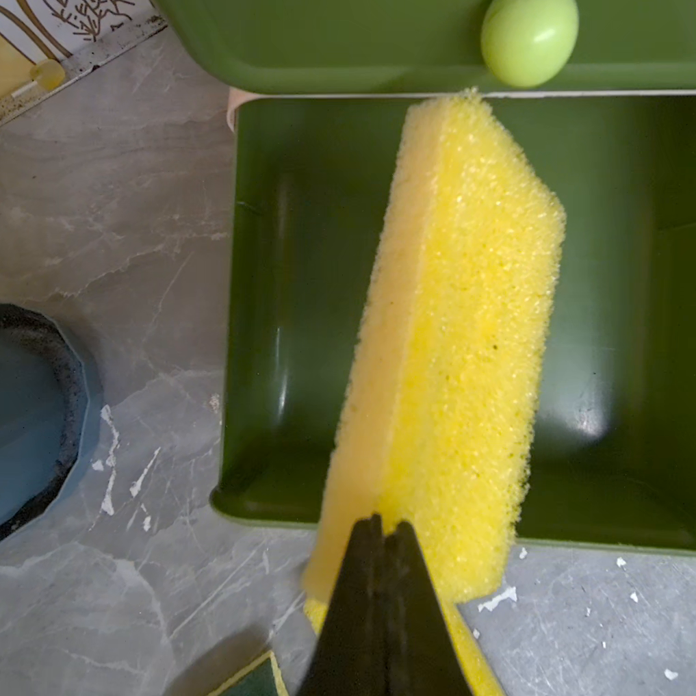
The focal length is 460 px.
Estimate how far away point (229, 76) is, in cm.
14.7
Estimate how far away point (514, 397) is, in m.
0.14
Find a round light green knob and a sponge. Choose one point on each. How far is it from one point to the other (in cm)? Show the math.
Round light green knob: pixel (528, 29), depth: about 11.2 cm
Sponge: pixel (478, 209), depth: about 12.0 cm
Difference in the image plane: about 4.1 cm
Depth difference = 12.0 - 11.2 = 0.8 cm
Distance = sqrt(difference in the image plane^2 + depth difference^2) = sqrt(4.1^2 + 0.8^2) = 4.2 cm
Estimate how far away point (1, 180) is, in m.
0.33
